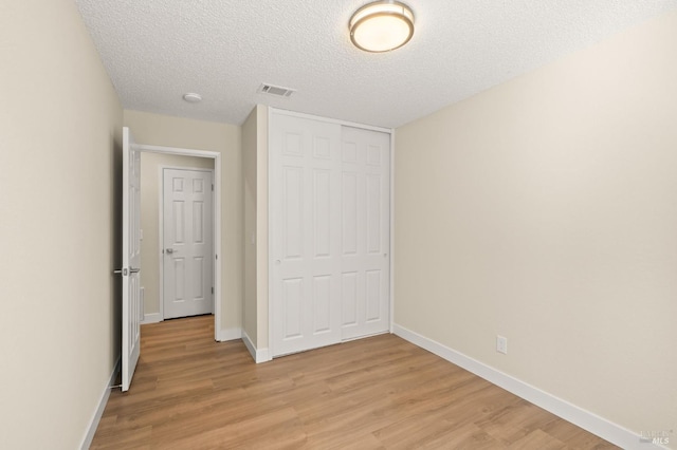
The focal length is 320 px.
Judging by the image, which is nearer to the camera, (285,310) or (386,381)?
(386,381)

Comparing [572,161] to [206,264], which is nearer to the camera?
[572,161]

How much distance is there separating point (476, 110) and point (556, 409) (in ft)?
7.88

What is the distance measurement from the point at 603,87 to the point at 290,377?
10.2ft

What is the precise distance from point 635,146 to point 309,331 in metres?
3.00

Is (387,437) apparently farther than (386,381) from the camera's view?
No

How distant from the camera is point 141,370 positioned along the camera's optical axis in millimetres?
2922

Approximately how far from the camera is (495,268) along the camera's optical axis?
272 centimetres

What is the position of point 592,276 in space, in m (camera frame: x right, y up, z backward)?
(1.64, -0.33, -2.09)

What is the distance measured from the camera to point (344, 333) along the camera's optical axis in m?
3.66

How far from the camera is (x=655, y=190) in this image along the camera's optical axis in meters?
1.83

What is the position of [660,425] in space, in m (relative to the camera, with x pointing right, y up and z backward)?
(1.79, -1.11, -1.80)

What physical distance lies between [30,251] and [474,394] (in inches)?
112

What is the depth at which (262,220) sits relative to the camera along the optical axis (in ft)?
10.4

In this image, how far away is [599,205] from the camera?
2062 millimetres

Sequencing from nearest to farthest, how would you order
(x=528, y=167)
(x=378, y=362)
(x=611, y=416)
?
(x=611, y=416), (x=528, y=167), (x=378, y=362)

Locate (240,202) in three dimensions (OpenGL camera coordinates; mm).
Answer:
(-1124, 261, -3723)

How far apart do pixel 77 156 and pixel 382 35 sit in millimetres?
1803

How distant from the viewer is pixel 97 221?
2.16 meters

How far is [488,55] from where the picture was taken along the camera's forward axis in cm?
221

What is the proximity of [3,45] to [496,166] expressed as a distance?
2.93 meters

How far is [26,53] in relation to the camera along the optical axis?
1.20 metres

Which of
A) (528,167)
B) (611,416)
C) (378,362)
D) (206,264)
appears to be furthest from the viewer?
(206,264)
